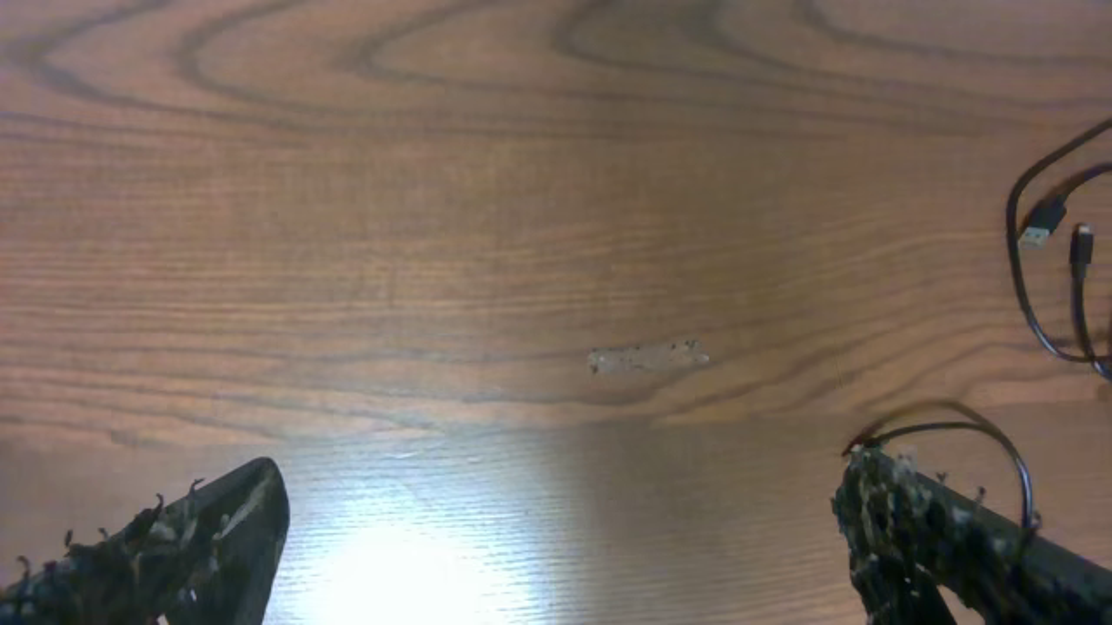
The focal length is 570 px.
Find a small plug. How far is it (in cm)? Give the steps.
Position in the image: (1048, 214)
Endpoints: (1023, 247), (1060, 197)
Span in the image = √((1060 - 1023)² + (247 - 197)²) = 62 px
Actual span ≈ 4.1 cm
Depth = focal length × actual span / span in the image = 570 × 4.1 / 62 = 37.7 cm
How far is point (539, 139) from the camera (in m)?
0.37
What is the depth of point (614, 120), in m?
0.37
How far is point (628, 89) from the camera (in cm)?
37.3
